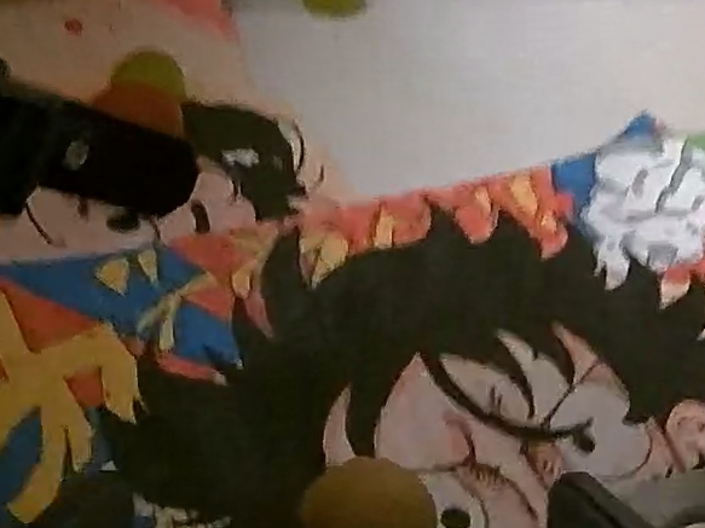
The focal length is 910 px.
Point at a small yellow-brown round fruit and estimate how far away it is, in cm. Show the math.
Location: (368, 516)
Opposite edges: (302, 527), (436, 514)
Apparent size = √((436 - 302)² + (527 - 514)²) = 135 px
Physical size ≈ 2.7 cm
Distance = focal length · physical size / apparent size = 910 · 2.7 / 135 = 18.2 cm
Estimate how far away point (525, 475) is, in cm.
21.3
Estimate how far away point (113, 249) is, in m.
0.25
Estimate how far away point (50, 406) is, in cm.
20.0
